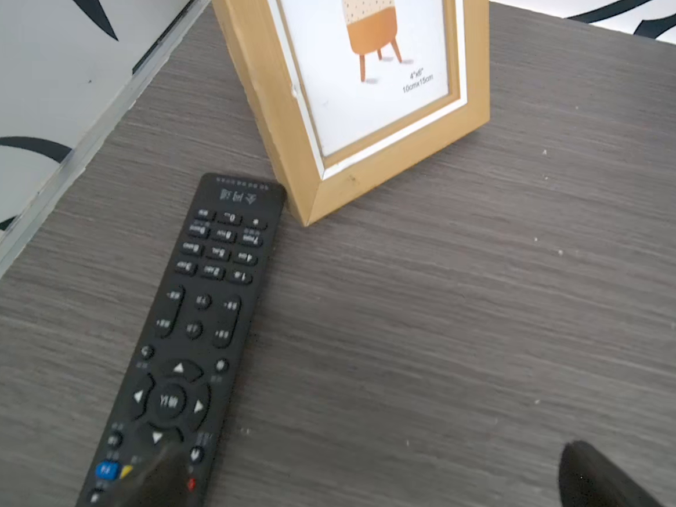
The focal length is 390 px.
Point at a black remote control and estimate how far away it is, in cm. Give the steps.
Position in the image: (176, 389)
Opposite edges: (127, 368), (231, 397)
Span in pixels = sqrt((231 - 127)^2 + (397 - 368)^2) = 108 px
True span: about 4.6 cm
Distance from the camera = focal length * true span / span in pixels = 390 * 4.6 / 108 = 16.6 cm
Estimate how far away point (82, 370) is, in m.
0.177
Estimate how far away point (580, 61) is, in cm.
32.4
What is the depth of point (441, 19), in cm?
21.2
